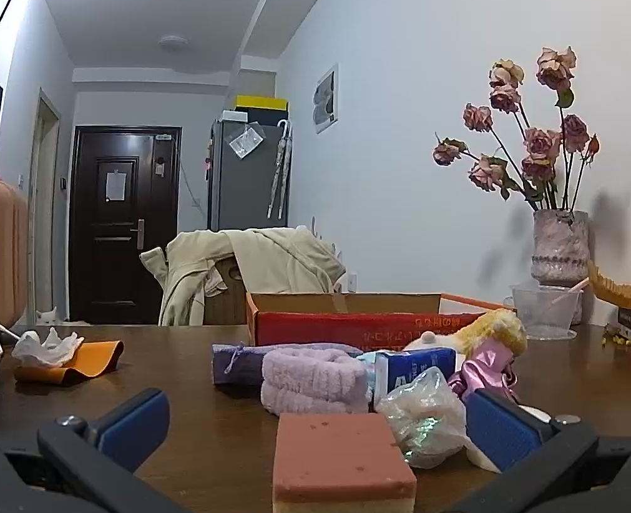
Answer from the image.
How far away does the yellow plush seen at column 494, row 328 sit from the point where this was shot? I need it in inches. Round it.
17 inches.
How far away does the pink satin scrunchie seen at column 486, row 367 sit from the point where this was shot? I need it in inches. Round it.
14 inches.
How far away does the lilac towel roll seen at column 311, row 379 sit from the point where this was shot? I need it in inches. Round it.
13 inches.
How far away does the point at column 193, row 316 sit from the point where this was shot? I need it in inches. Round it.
49 inches.
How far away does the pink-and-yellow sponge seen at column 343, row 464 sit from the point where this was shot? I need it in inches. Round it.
9 inches.
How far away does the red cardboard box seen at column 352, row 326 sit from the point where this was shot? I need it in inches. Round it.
20 inches.
